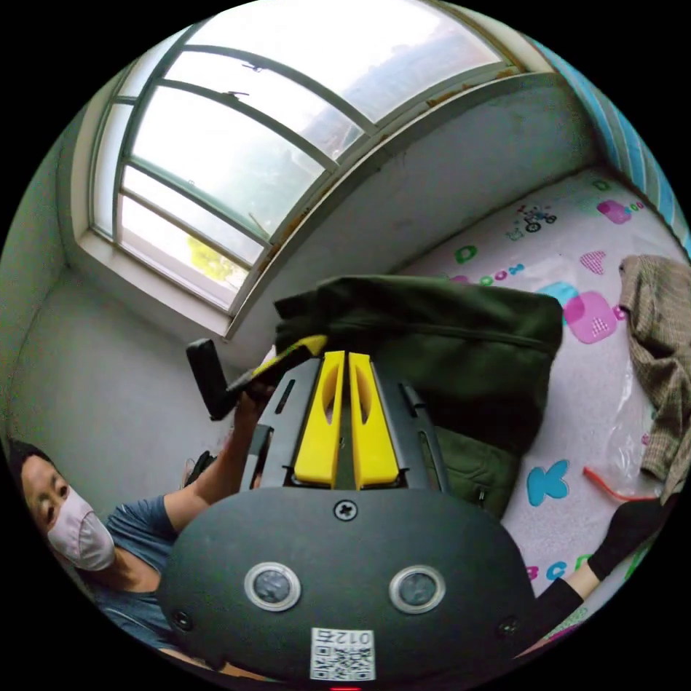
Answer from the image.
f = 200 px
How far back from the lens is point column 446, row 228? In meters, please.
0.632 m
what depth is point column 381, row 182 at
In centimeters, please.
53.3 cm
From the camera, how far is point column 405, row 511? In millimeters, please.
40 mm
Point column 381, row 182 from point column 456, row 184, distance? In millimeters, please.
258 mm
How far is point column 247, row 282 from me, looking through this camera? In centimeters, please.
94.2 cm
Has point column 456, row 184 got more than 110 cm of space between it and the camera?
nope
